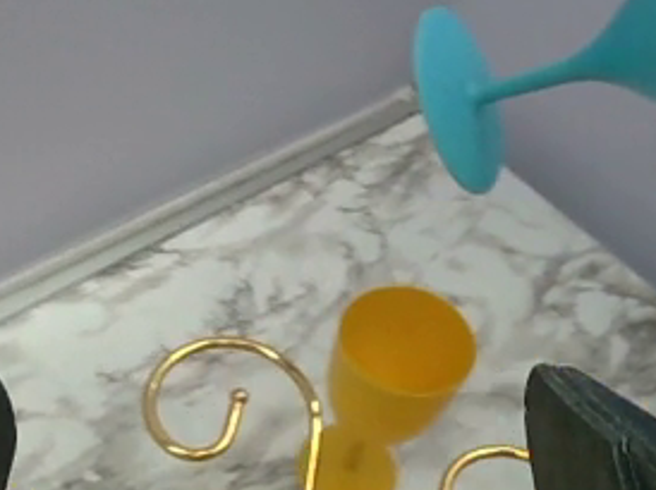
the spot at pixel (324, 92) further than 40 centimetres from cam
Yes.

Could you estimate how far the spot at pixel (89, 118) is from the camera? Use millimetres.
The spot at pixel (89, 118) sits about 689 millimetres away.

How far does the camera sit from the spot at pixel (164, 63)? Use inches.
The depth is 27.7 inches.

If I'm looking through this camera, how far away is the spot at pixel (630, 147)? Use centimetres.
The spot at pixel (630, 147) sits about 88.0 centimetres away.

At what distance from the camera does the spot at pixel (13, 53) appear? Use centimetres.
It's roughly 59.7 centimetres from the lens.

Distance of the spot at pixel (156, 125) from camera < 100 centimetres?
Yes.

